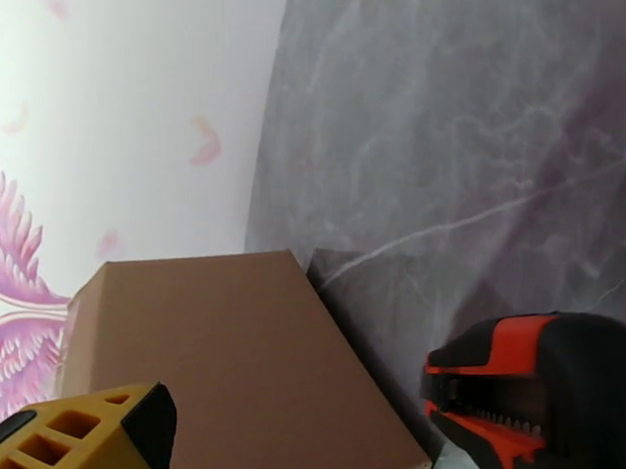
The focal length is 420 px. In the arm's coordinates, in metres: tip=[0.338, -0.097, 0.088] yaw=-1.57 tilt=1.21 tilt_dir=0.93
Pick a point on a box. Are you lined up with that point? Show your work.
Box: pixel (285, 422)
Spot straight below the gripper: (567, 355)
Gap right in the picture ≈ -0.106 m
Gap up in the picture ≈ -0.047 m
Picture right, in the arm's axes = (cos(yaw), sin(yaw)) = (cos(-1.57), sin(-1.57)) = (0.001, -1.000)
Picture up, in the arm's axes = (-sin(yaw), cos(yaw)) = (1.000, 0.001)
Move = gap right × picture right + gap up × picture up = -0.106 × (0.001, -1.000) + (-0.047) × (1.000, 0.001) = (-0.047, 0.106) m
New position = tip + move = (0.338, -0.097) + (-0.047, 0.106) = (0.291, 0.009) m
Distance to move = √((-0.047)² + 0.106²) = 0.116 m
Lined up (within 0.02 m)? 0.116 ≥ 0.02, so no
